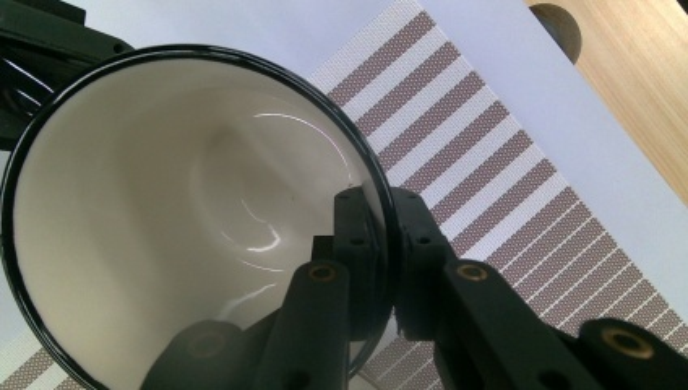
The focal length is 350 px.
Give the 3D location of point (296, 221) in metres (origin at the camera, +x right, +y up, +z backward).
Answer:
(-0.023, -0.013, -0.170)

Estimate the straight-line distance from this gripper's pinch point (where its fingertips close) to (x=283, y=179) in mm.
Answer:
68

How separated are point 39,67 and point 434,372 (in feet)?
0.757

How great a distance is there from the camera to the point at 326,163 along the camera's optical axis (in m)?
0.166

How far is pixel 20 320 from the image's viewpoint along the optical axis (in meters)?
0.204

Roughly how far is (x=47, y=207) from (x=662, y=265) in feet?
0.991

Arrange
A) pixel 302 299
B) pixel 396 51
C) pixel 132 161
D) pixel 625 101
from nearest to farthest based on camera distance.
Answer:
1. pixel 302 299
2. pixel 132 161
3. pixel 396 51
4. pixel 625 101

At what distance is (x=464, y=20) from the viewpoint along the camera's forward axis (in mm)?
207

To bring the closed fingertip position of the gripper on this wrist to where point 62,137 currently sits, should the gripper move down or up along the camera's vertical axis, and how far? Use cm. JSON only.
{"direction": "up", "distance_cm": 1.8}

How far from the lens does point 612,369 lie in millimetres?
49

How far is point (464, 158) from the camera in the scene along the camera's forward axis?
8.27 inches

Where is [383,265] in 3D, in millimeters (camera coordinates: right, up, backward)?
(9, -16, -81)

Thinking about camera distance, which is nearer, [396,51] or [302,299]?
[302,299]

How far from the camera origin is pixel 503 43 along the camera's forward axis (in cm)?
20.8

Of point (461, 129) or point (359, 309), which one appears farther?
point (461, 129)

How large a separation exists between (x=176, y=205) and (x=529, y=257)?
0.198 m

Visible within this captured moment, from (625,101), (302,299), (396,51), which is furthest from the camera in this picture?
(625,101)

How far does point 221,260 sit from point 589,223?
21.4cm

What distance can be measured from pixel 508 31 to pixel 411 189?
0.110m

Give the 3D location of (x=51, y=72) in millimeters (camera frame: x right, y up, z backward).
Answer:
(-67, 28, -81)

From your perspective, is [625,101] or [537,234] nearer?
[537,234]

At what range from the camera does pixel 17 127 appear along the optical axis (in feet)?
0.256

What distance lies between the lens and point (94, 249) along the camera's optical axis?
3.25 inches

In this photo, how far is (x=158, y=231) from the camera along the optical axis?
0.110 meters

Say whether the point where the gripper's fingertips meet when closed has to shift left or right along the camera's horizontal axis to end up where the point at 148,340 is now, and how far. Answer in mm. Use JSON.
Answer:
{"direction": "left", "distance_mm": 56}

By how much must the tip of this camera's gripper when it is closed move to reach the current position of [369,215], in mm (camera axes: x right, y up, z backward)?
(-2, 1, 21)
